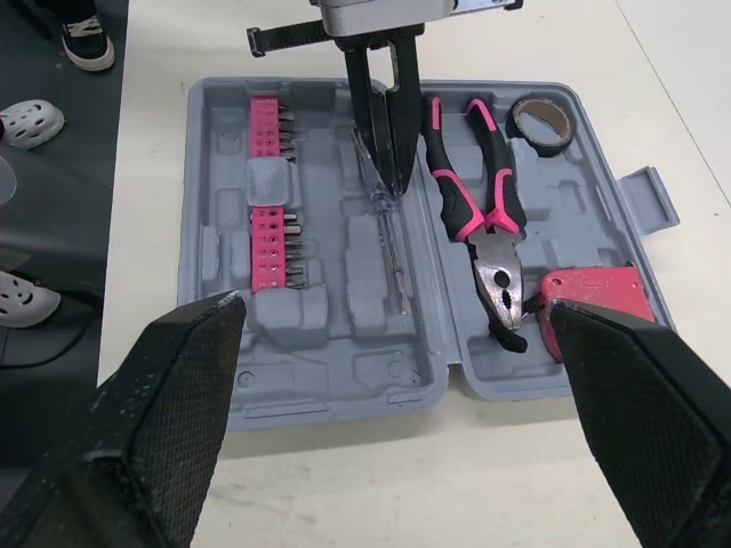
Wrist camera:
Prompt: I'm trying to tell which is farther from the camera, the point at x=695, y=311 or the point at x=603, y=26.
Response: the point at x=603, y=26

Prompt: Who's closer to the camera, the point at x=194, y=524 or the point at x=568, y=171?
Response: the point at x=194, y=524

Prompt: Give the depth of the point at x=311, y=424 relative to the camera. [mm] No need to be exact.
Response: approx. 192 millimeters

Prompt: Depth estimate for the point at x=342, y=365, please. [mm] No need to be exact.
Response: approx. 212 millimeters

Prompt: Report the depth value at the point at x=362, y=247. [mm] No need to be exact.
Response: approx. 231 millimeters

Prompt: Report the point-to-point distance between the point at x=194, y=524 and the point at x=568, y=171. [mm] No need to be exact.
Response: approx. 279 millimeters

